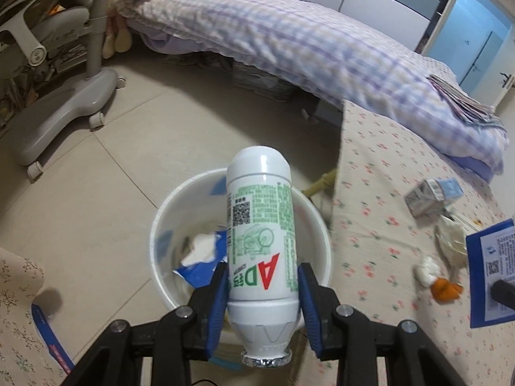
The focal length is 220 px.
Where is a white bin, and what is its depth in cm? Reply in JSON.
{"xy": [194, 209], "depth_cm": 26.1}
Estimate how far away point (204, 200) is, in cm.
26.3
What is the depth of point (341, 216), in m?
0.25
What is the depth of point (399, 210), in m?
0.26
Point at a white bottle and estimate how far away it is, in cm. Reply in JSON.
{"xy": [263, 303], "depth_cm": 9.1}
